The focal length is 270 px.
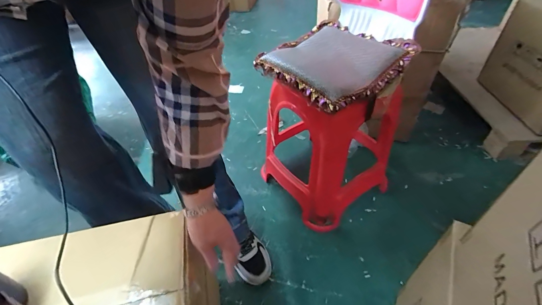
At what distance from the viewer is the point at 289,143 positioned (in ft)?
4.08

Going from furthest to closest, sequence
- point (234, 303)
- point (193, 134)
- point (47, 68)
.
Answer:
point (234, 303) → point (47, 68) → point (193, 134)

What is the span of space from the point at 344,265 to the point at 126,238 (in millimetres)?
605

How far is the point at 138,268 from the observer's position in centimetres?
42.6

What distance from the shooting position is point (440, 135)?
119.9 centimetres

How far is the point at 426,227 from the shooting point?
2.881ft

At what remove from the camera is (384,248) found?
82.6cm

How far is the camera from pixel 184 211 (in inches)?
16.28

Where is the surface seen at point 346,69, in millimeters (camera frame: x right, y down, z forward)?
(187, -206, 655)

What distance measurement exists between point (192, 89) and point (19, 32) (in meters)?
0.31

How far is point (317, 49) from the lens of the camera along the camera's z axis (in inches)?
29.63

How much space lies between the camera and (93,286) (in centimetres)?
39.1

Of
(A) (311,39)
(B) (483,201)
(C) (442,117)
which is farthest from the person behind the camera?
(C) (442,117)

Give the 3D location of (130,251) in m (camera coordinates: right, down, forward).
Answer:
(-0.237, 0.167, 0.448)

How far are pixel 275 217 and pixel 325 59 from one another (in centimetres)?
53.7

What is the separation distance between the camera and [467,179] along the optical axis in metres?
0.98

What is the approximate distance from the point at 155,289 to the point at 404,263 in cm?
68.5

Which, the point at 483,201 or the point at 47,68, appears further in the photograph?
the point at 483,201

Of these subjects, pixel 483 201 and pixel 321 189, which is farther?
pixel 483 201

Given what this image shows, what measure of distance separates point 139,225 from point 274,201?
55.1cm

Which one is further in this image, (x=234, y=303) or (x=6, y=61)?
(x=234, y=303)

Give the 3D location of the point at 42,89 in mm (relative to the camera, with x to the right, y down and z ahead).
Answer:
(-378, -104, 440)

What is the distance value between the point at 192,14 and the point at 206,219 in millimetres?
299
